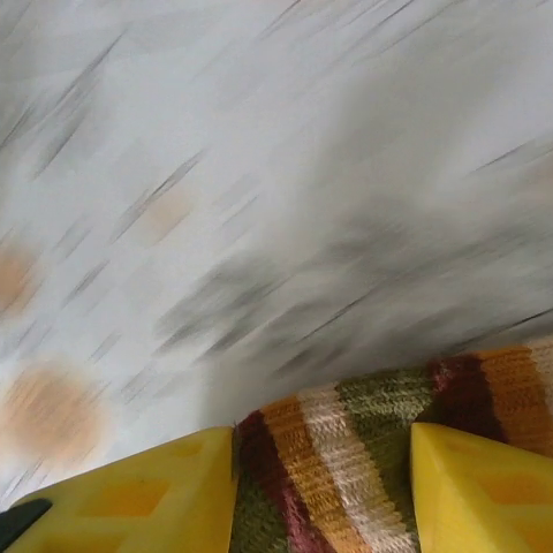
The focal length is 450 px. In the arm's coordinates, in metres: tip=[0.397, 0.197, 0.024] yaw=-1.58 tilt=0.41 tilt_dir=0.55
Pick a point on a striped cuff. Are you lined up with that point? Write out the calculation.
Striped cuff: pixel (402, 462)
Going straight down, the gripper lands at: (323, 447)
Error right in the picture ~ 0.016 m
Error up in the picture ~ -0.002 m
Picture right, in the arm's axes = (cos(yaw), sin(yaw)) = (cos(-1.58), sin(-1.58)) = (-0.009, -1.000)
Picture up, in the arm's axes = (-sin(yaw), cos(yaw)) = (1.000, -0.009)
Move = error right * picture right + error up * picture up = 0.016 * (-0.009, -1.000) + (-0.002) * (1.000, -0.009) = (-0.002, -0.016) m
Goal = tip + move = (0.397, 0.197) + (-0.002, -0.016) = (0.395, 0.181) m
Length of the move = sqrt((-0.002)**2 + (-0.016)**2) = 0.016 m
Lined up (within 0.02 m)? 0.016 < 0.02, so yes
